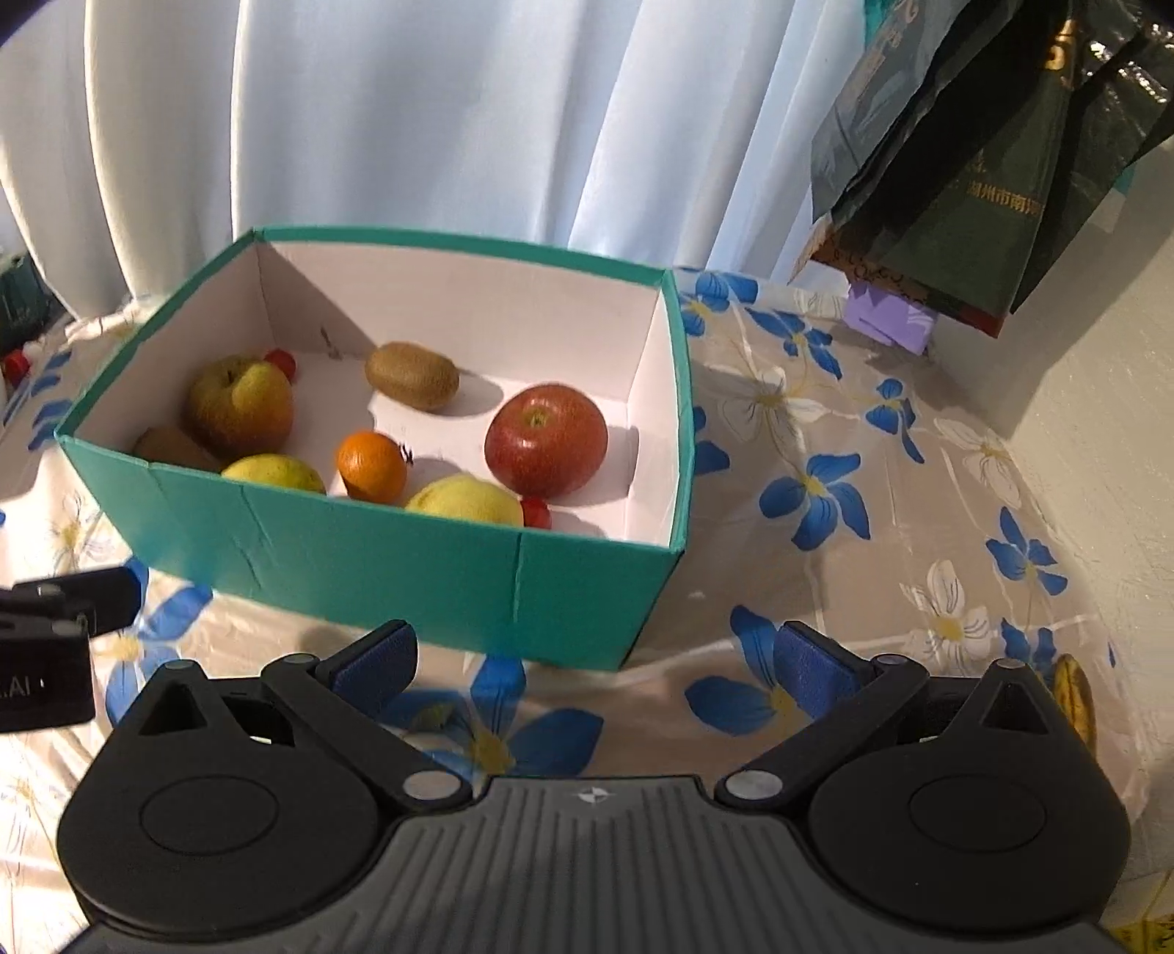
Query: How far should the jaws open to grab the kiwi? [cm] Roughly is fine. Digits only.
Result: 4
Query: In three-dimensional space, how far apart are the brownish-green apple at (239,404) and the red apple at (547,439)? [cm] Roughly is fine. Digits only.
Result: 17
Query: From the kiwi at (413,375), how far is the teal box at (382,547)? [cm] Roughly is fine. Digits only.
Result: 17
